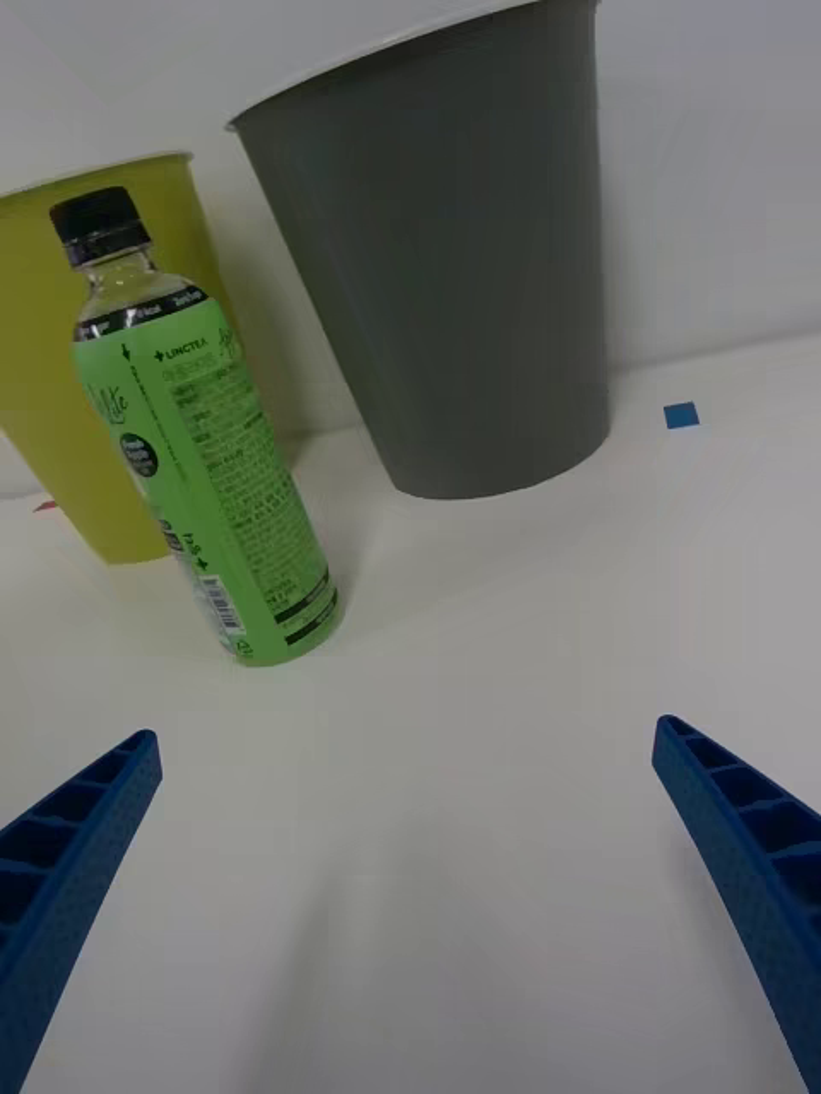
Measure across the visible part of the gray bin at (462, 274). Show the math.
True size ~ 23.8 cm
Edge pixels: (399, 32), (588, 457)
Size in pixels = sqrt((588 - 399)**2 + (457 - 32)**2) = 465 px
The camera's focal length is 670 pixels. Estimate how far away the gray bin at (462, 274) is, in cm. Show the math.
Depth = focal length * true size / size in pixels = 670 * 23.8 / 465 = 34.3 cm
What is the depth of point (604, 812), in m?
0.21
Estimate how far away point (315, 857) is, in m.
0.22
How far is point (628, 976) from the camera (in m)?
0.17
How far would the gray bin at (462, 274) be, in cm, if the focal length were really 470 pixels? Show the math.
Depth = focal length * true size / size in pixels = 470 * 23.8 / 465 = 24.1 cm
